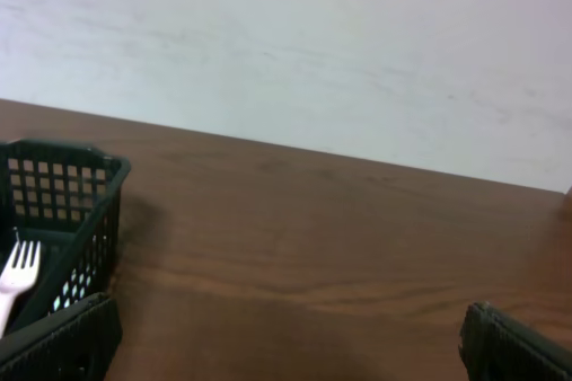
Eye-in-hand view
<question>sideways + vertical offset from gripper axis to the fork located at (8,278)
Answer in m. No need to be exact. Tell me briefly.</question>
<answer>Shift 0.22 meters left and 0.11 meters down.</answer>
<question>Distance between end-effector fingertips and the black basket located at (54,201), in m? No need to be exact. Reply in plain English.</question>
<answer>Straight-line range from the fingertips to the black basket located at (54,201): 0.32 meters.</answer>
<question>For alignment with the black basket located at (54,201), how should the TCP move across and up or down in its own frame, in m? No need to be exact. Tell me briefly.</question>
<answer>You'd move 0.21 meters left and 0.07 meters down.</answer>
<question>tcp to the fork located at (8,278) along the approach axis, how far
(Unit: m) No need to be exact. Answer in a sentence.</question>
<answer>The fingertips would come level with the fork located at (8,278) after a forward move of 0.15 meters.</answer>
